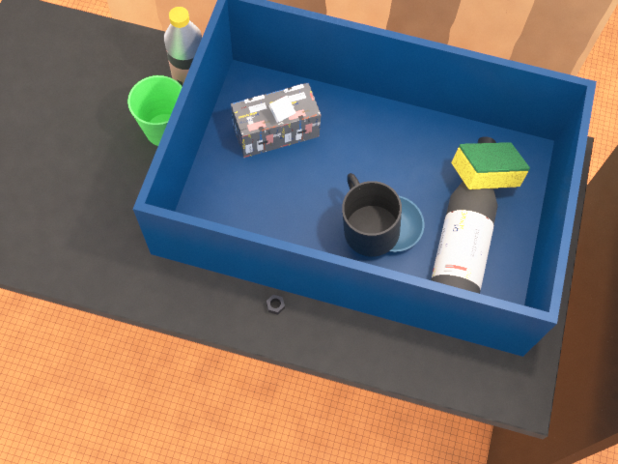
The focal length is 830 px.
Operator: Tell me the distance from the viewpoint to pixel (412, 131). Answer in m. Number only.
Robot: 1.41
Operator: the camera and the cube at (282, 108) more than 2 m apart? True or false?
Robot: False
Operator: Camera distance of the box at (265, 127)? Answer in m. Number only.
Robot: 1.32
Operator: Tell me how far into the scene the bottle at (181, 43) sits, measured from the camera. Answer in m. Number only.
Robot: 1.29
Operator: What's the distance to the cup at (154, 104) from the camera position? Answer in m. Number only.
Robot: 1.38
